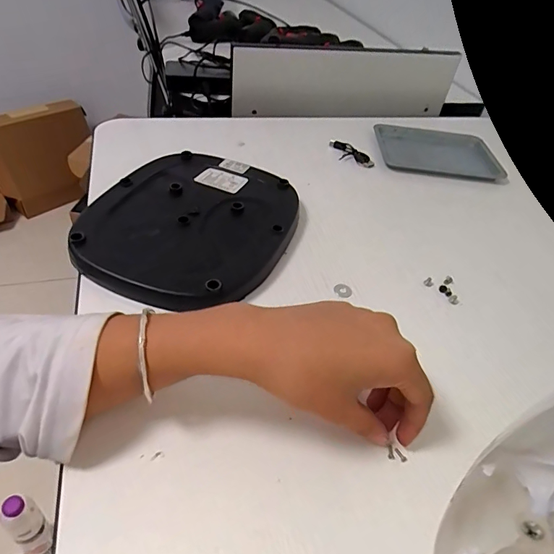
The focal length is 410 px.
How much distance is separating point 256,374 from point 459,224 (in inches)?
14.29

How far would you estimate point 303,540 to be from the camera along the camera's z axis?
0.23 meters

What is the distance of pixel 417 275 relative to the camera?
15.81 inches

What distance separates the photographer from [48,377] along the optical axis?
0.736ft

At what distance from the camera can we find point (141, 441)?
0.26m

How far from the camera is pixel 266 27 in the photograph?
34.82 inches

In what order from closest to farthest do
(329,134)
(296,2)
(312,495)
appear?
(312,495) → (329,134) → (296,2)

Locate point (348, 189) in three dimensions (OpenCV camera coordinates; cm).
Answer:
(8.9, -10.8, 50.9)

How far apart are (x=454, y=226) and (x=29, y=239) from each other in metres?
1.48

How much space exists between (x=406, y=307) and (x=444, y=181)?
0.26 metres

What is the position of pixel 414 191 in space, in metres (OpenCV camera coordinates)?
(0.173, -0.108, 0.520)

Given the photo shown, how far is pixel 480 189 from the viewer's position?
0.54 metres

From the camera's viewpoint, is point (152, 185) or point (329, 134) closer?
point (152, 185)

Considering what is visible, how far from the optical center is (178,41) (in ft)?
2.76

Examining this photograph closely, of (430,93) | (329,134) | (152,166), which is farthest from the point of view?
(430,93)

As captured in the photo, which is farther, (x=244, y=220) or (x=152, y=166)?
(x=152, y=166)

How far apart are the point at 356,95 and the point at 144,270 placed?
550 mm

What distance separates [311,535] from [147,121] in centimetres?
54.9

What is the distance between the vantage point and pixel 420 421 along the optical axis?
0.26m

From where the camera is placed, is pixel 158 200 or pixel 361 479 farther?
pixel 158 200

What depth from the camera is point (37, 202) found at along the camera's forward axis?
1.45m

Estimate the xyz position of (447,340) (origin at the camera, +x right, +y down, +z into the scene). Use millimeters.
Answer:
(144, 53, 349)

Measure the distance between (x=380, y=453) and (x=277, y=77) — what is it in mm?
569
